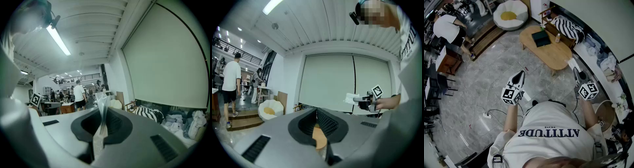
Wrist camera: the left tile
Question: Where along the depth axis is point (117,87), counting from the camera? No need to be exact. Answer in a sentence.
Answer: The estimated depth of point (117,87) from the camera is 222 cm.

Question: Where along the depth axis is point (127,47), counting from the camera? No need to be exact. Answer in a sentence.
Answer: The estimated depth of point (127,47) from the camera is 131 cm.

Question: Where along the depth axis is point (131,79), counting from the camera? No need to be exact. Answer in a sentence.
Answer: The estimated depth of point (131,79) from the camera is 152 cm.

Question: Where along the depth axis is point (114,60), counting from the camera? No need to be exact. Answer in a sentence.
Answer: The estimated depth of point (114,60) from the camera is 206 cm.

Question: Where along the depth axis is point (70,57), counting from the camera? No need to be exact. Answer in a sentence.
Answer: The estimated depth of point (70,57) from the camera is 194 cm.

Question: Where along the depth axis is point (76,72), counting from the camera? No need to be exact. Answer in a sentence.
Answer: The estimated depth of point (76,72) from the camera is 444 cm.

